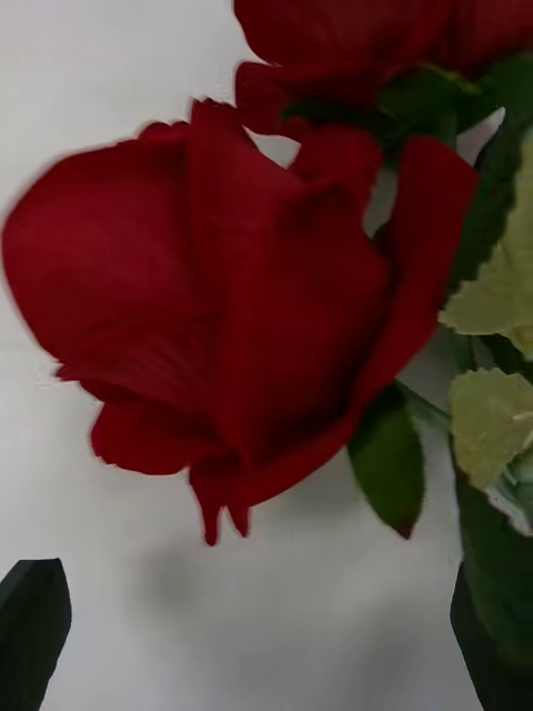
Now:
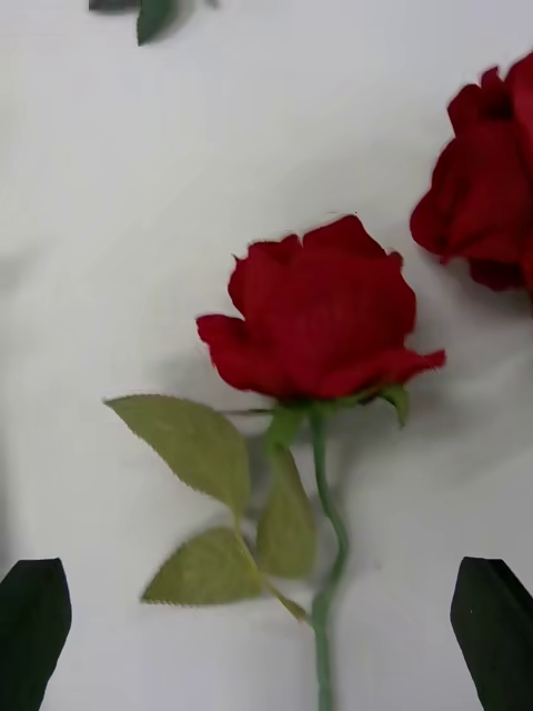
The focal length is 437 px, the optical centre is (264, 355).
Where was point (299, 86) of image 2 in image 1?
out of view
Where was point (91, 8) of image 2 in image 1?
out of view
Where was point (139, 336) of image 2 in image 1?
out of view
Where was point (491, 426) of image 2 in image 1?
out of view
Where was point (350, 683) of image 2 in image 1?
out of view
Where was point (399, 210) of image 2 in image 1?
out of view
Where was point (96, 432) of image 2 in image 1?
out of view
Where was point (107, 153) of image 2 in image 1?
out of view
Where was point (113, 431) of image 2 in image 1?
out of view
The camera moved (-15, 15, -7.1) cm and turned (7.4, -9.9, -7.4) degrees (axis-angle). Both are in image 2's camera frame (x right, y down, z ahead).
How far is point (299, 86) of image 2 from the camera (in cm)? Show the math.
In image 1: out of view, so can't triangulate
Depth ≈ 24.4 cm
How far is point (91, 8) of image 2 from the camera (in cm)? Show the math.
In image 1: out of view, so can't triangulate
Depth ≈ 29.2 cm
